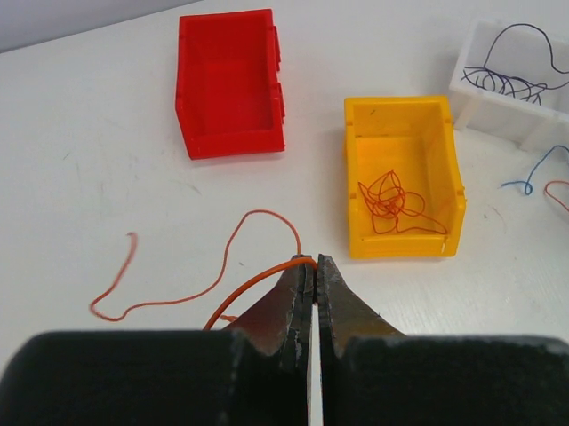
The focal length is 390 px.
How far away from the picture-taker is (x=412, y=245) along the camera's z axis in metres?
0.415

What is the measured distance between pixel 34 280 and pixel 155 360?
0.546m

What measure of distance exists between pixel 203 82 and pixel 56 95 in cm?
21.8

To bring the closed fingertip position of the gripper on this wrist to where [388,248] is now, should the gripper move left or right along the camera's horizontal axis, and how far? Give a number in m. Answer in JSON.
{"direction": "right", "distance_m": 0.103}

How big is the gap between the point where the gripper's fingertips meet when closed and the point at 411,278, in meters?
0.326

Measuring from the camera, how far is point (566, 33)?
0.532m

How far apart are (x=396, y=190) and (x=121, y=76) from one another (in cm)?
42.8

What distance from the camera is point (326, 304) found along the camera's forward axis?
0.093 m

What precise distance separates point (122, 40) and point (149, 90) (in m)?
0.111

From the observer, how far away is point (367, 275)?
1.464 feet

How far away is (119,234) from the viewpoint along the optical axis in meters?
0.499

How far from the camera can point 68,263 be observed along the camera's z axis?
1.621 ft

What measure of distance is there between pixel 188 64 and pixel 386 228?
1.044 feet

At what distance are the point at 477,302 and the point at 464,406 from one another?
0.453 metres

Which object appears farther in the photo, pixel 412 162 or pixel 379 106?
pixel 412 162

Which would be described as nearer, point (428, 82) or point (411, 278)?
point (411, 278)

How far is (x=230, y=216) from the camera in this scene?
49.1 centimetres

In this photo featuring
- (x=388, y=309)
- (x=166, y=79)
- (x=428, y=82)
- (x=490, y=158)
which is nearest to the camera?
(x=388, y=309)

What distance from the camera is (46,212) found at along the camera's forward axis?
1.711 feet

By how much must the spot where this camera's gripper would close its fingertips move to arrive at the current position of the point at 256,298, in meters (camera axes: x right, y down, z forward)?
(-0.044, 0.080, 0.304)

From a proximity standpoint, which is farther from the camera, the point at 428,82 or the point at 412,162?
the point at 428,82

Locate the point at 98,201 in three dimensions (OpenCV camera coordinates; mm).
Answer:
(-238, -14, 519)

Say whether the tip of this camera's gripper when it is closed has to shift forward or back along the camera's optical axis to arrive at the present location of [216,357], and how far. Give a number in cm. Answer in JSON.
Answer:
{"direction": "back", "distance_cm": 11.5}

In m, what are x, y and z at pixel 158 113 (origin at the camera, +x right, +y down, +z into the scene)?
(-0.173, -0.139, 0.556)

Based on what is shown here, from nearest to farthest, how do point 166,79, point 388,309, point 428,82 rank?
point 388,309 → point 428,82 → point 166,79

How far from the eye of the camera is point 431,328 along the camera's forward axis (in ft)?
1.371

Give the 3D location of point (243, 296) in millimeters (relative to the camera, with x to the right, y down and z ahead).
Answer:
(-47, 98, 454)
